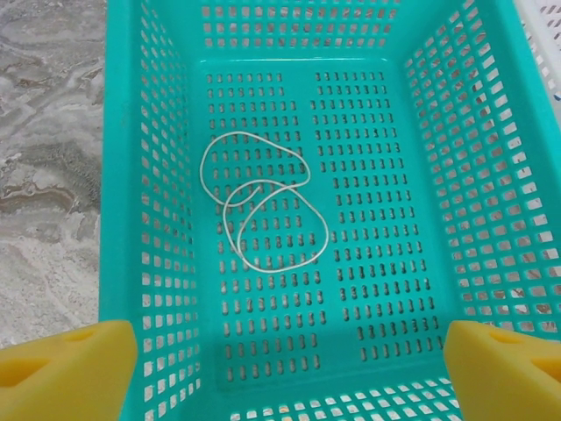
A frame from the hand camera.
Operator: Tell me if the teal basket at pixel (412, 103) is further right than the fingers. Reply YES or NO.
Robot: YES.
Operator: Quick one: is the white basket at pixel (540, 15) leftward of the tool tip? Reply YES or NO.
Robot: NO.
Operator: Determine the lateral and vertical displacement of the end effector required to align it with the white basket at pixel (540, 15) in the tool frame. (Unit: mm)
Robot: Right by 231 mm; up by 99 mm.
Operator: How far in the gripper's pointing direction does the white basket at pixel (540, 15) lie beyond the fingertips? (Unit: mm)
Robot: 296 mm.
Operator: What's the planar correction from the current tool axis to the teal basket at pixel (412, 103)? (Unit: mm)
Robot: Right by 112 mm; up by 26 mm.
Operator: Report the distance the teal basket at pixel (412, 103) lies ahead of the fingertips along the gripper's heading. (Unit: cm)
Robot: 25.5 cm.
